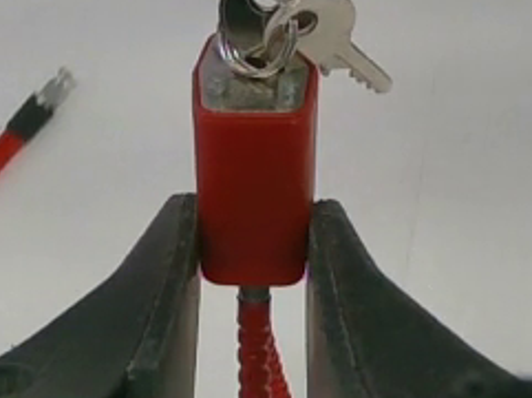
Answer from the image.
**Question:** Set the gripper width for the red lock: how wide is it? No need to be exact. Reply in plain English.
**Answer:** From the image, the width of the red lock is estimated at 17 millimetres.

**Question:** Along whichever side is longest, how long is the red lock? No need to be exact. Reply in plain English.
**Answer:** The maximum extent of the red lock is roughly 32 millimetres.

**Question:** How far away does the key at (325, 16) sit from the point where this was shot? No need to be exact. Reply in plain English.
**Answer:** Measured from the camera, the key at (325, 16) is 126 millimetres away.

